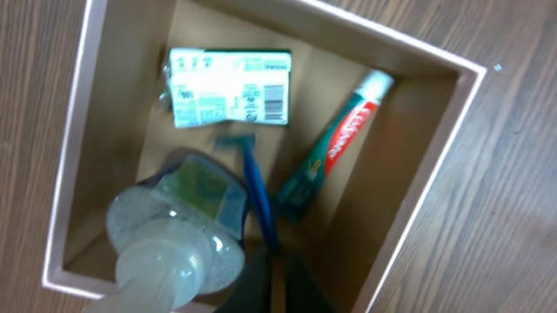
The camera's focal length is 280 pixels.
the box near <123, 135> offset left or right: Left: 10.8 centimetres
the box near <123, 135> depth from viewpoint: 19.5 centimetres
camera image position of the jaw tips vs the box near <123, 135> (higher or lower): Lower
